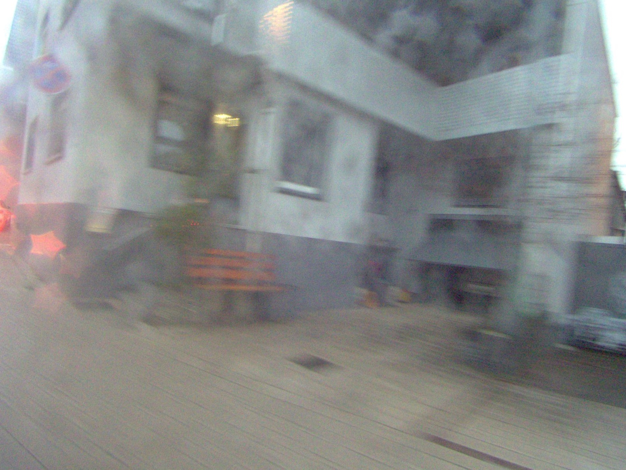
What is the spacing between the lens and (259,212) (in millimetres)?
6282

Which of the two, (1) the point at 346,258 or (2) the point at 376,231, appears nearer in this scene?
(1) the point at 346,258

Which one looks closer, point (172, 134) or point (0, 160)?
point (172, 134)

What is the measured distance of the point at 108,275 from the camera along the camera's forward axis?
20.6ft

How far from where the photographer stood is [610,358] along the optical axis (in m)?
7.07

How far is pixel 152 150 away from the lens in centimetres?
672

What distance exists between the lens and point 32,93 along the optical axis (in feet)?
20.6

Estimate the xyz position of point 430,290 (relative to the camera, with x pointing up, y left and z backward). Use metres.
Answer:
(-1.45, -3.22, -10.52)

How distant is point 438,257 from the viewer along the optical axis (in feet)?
29.1

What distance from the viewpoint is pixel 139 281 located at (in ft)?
21.5

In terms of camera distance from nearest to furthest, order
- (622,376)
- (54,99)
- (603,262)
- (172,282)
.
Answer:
1. (172,282)
2. (622,376)
3. (54,99)
4. (603,262)

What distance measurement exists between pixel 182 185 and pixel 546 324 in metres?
6.59

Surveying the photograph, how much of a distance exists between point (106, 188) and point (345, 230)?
426 centimetres

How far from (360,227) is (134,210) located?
13.8 feet

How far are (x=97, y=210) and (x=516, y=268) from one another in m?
6.35

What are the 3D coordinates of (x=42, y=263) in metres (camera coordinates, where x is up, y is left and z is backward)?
(-0.51, 5.02, -7.18)

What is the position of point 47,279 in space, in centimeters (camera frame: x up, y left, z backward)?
(-74, 461, -669)

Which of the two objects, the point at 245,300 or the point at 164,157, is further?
the point at 164,157

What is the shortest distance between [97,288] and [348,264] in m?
4.46

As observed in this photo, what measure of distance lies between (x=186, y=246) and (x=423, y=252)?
6095 millimetres

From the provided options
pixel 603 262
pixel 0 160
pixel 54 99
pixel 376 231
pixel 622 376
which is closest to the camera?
pixel 622 376

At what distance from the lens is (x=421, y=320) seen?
751cm

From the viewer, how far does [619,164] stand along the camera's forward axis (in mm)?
3898
